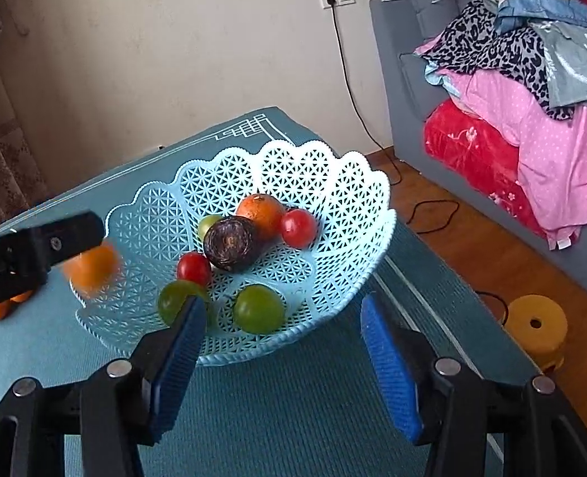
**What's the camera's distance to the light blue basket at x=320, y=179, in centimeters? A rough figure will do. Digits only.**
27

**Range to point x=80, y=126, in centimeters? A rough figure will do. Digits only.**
122

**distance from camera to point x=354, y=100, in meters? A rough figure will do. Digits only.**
1.59

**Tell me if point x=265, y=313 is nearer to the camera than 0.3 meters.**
Yes.

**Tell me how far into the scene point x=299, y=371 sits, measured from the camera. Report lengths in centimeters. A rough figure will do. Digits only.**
18

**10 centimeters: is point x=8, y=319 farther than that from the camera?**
Yes.

